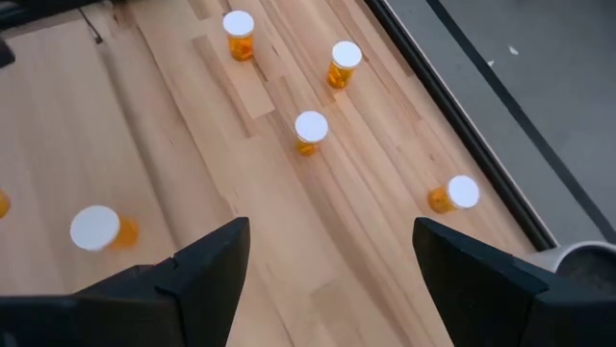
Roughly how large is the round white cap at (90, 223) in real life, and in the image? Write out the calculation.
Actual size ≈ 4.6 cm
Edge pixels: (79, 212), (110, 243)
Size in the image = √((110 − 79)² + (243 − 212)²) = 44 px
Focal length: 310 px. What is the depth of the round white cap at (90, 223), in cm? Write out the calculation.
Distance from the camera = focal length × actual size / size in the image = 310 × 4.6 / 44 = 32.4 cm
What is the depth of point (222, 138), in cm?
47.7
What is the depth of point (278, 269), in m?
0.43
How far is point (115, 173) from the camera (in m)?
0.40
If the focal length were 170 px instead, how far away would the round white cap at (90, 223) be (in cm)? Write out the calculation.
Distance from the camera = focal length × actual size / size in the image = 170 × 4.6 / 44 = 17.8 cm
